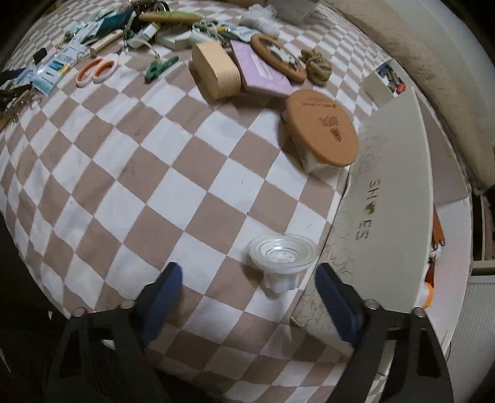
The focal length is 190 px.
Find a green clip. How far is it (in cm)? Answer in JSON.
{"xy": [157, 67], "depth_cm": 15.2}
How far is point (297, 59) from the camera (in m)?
0.223
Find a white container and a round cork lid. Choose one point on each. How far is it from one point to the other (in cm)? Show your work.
White container: at (282, 256), depth ≈ 14.6 cm
Round cork lid: at (318, 121), depth ≈ 16.7 cm
Difference in the image plane ≈ 13.4 cm
Depth difference = 16.7 - 14.6 = 2.1 cm
Straight-line distance = sqrt(difference in the image plane^2 + depth difference^2) = sqrt(13.4^2 + 2.1^2) = 13.6 cm
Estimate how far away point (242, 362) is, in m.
0.144
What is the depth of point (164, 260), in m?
0.140
